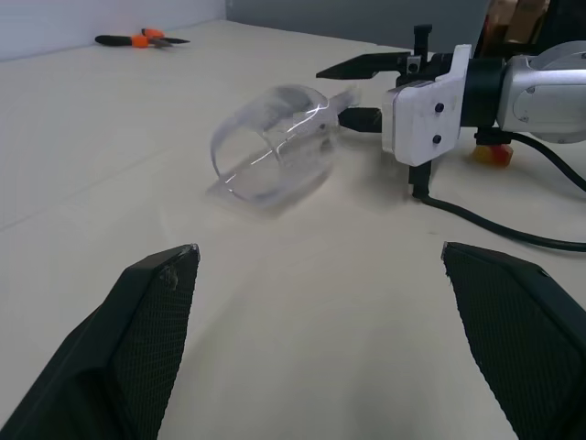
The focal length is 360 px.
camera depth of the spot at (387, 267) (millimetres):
215
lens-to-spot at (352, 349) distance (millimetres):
168
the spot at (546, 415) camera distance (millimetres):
63
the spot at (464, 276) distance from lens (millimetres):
92
